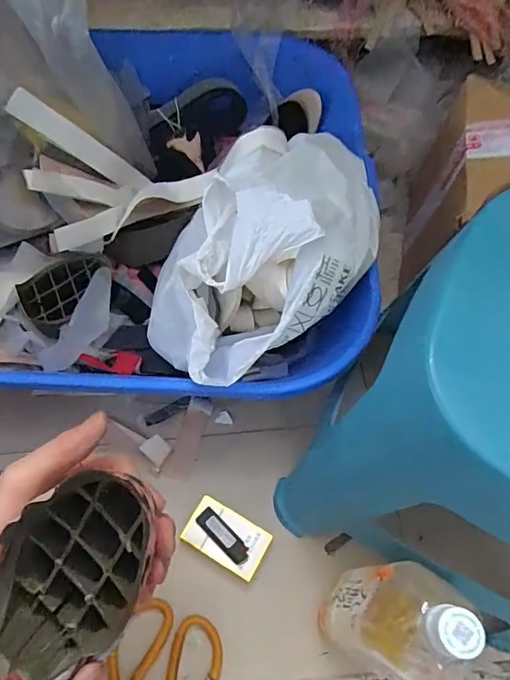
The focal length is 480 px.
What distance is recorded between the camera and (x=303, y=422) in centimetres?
59.2

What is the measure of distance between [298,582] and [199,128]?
1.961ft

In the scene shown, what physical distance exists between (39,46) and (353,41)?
45.7 centimetres

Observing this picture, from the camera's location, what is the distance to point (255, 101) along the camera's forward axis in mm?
697

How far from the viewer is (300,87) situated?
2.256 feet

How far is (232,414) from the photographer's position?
23.60 inches

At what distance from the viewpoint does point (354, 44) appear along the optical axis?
2.472 ft

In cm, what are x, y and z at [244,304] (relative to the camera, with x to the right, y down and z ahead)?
(-1.5, -3.7, 53.0)

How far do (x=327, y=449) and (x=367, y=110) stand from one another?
1.712 ft

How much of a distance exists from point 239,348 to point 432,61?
61.0 centimetres

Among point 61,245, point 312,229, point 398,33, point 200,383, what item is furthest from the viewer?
point 398,33

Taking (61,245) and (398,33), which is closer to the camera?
(61,245)

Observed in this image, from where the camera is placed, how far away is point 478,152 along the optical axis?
1.956ft

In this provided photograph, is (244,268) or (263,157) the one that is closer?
(244,268)

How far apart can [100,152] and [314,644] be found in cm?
59.6

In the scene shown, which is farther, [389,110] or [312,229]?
[389,110]

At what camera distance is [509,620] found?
0.431m

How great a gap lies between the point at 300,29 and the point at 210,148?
21.1cm

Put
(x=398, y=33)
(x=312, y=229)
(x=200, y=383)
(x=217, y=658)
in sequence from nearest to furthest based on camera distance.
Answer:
(x=312, y=229) < (x=200, y=383) < (x=217, y=658) < (x=398, y=33)

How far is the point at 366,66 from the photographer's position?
2.542 ft

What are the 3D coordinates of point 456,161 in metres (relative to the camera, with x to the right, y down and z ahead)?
(0.240, -0.214, 0.634)

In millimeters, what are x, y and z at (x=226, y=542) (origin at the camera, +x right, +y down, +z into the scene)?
(-33, 217, 493)

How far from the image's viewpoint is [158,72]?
71.1 cm
